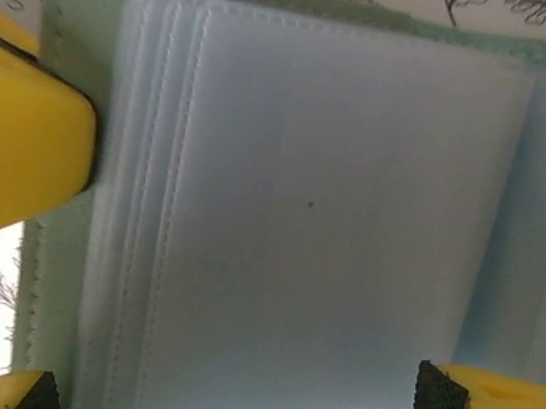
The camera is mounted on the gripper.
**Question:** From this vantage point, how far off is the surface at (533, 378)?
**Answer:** Its depth is about 10.7 centimeters.

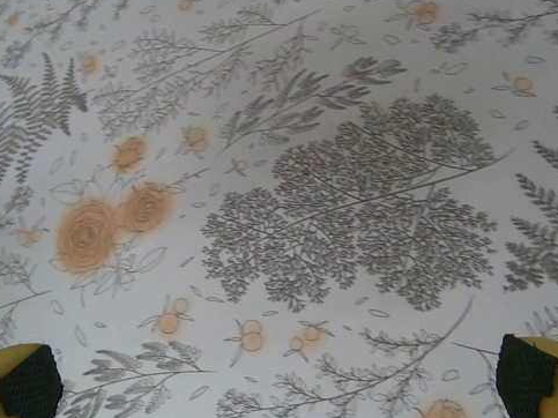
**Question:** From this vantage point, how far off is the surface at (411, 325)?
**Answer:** Its depth is about 20.8 centimeters.

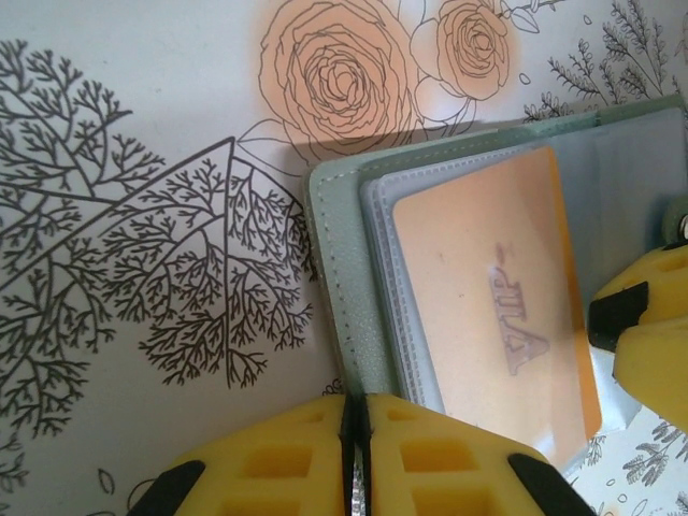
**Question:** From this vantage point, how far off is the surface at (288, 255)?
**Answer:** Its depth is about 8.6 centimeters.

